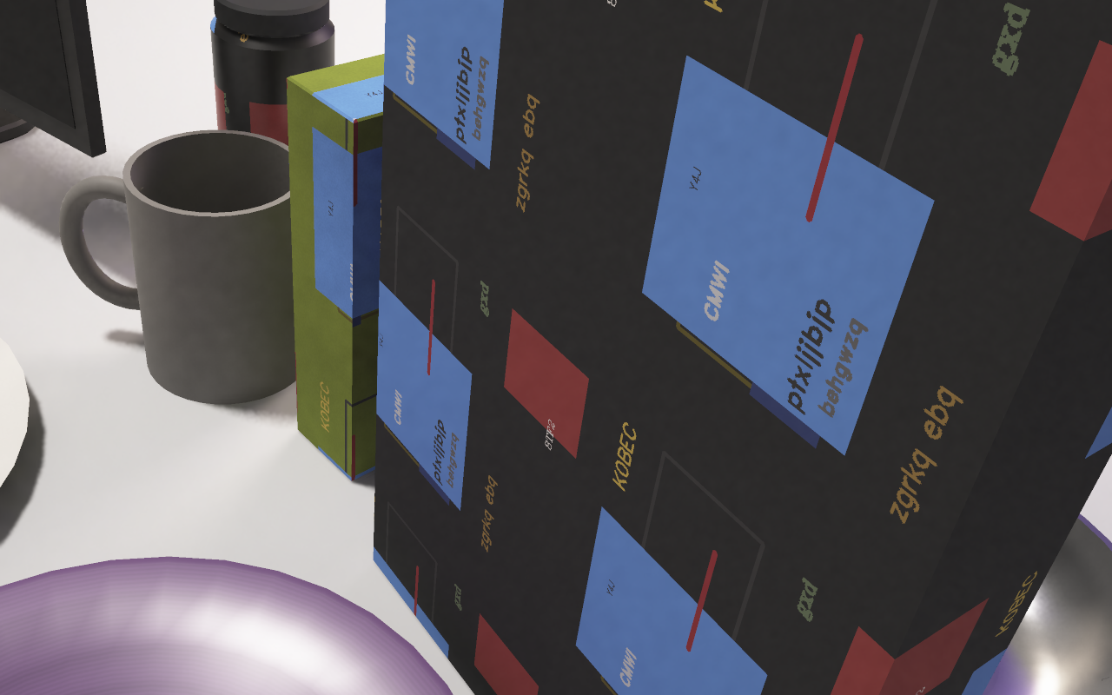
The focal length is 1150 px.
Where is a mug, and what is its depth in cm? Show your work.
Position in the image: (202, 261)
Opposite edges: (172, 136), (180, 396)
Size in pixels = sqrt((180 - 172)**2 + (396 - 136)**2) = 260 px
True size ~ 11.5 cm
Distance from the camera = focal length * true size / size in pixels = 1150 * 11.5 / 260 = 50.9 cm
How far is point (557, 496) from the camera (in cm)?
31.8
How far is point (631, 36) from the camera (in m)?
0.238
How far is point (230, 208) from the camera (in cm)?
53.6
